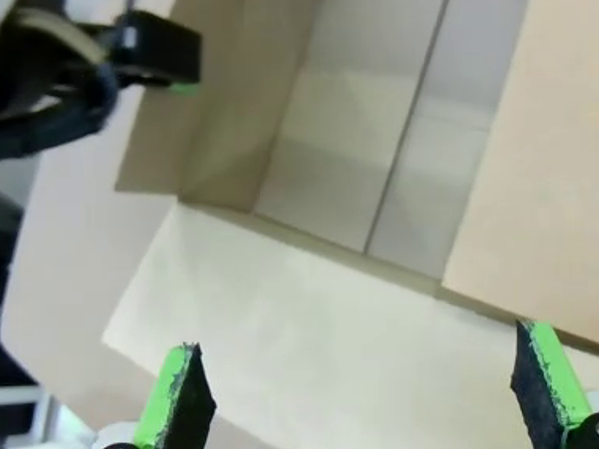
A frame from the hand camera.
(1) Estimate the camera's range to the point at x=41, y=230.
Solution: 697 millimeters
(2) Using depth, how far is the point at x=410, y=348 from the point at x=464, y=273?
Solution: 57 millimeters
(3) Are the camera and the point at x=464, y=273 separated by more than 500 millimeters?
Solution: No
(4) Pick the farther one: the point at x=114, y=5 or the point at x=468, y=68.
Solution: The point at x=114, y=5
